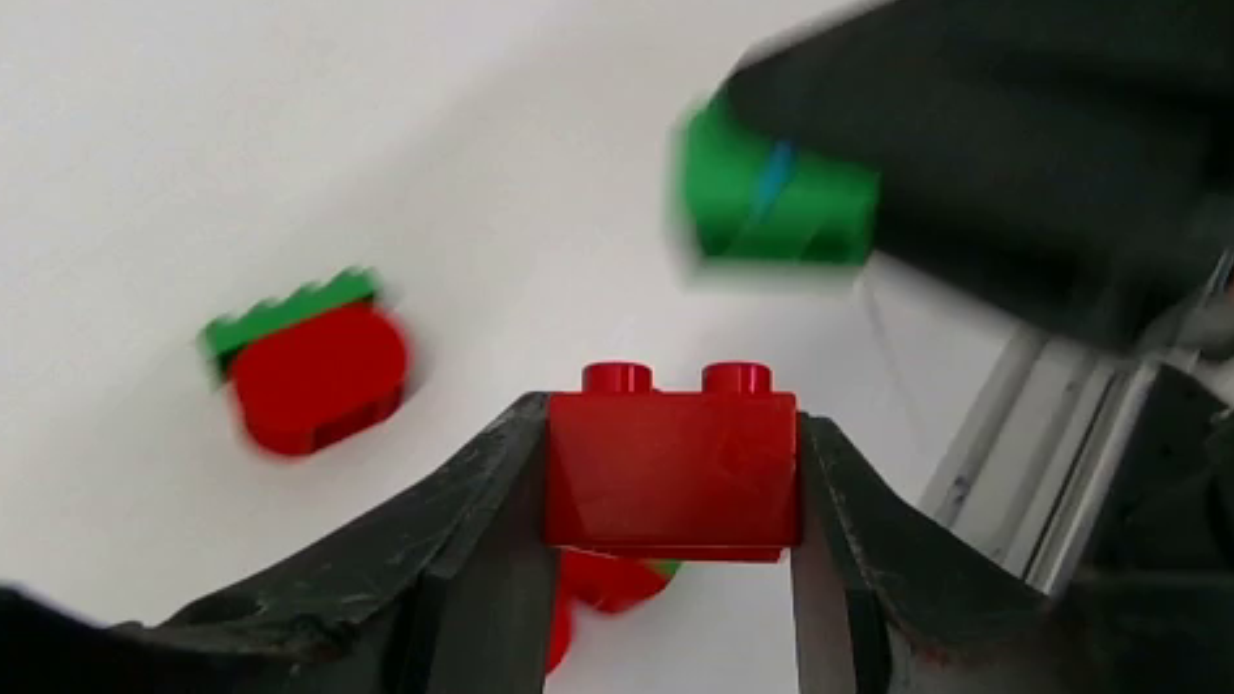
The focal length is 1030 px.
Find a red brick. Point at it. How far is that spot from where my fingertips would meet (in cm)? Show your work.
Where the fingertips would meet: pixel (675, 432), depth ~ 14.9 cm
Red brick: pixel (671, 460), depth ~ 13.2 cm
Forward = object depth - fingertip depth = 13.2 - 14.9 = -1.7 cm
Right of the fingertips ~ 0.0 cm
Down from the fingertips ~ 0.2 cm
Distance = sqrt(forward**2 + right**2 + down**2) = sqrt((-1.7)**2 + 0.0**2 + 0.2**2) = 1.7 cm
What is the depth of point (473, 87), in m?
0.47
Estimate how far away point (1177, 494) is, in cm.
44.3
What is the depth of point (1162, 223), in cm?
13.9
